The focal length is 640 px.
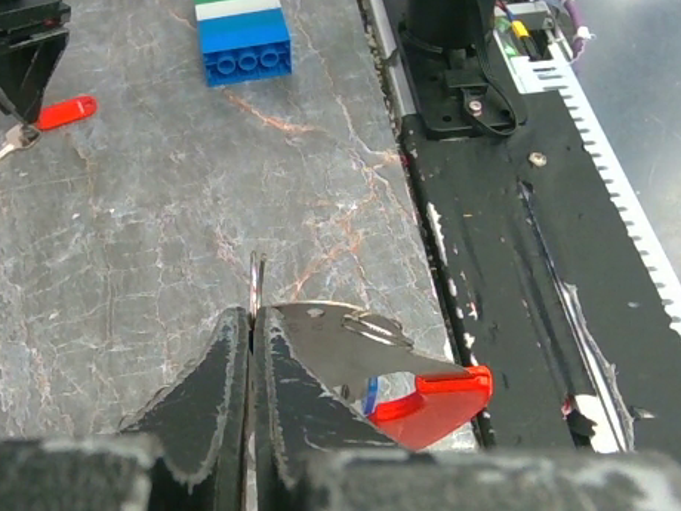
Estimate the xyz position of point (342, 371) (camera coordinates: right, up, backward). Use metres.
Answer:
(0.000, -0.030, -0.167)

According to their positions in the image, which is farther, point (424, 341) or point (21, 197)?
point (21, 197)

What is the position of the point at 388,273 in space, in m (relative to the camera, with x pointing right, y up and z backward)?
(0.027, -0.010, -0.386)

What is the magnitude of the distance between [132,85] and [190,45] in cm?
6.0

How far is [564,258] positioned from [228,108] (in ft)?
0.803

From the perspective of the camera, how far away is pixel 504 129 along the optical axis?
43.8 centimetres

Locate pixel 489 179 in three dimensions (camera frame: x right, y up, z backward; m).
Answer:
(0.094, 0.049, -0.424)

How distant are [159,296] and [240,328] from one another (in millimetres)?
257

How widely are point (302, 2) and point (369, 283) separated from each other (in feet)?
0.890

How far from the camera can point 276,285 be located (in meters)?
0.378

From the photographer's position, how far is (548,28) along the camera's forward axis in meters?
0.506

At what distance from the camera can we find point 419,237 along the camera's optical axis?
400 mm

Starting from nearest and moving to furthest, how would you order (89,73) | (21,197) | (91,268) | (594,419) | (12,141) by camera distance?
(594,419)
(91,268)
(21,197)
(12,141)
(89,73)

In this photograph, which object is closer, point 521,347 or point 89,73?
point 521,347

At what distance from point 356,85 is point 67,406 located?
0.295 metres

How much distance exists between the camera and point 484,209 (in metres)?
0.412

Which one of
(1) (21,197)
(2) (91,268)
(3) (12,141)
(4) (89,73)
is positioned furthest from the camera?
(4) (89,73)

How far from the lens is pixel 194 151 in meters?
0.432

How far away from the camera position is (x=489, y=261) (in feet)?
1.286

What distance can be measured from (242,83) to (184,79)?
45 mm

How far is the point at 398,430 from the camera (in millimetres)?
201

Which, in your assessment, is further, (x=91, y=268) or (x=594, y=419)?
(x=91, y=268)

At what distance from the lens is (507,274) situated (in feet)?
1.270
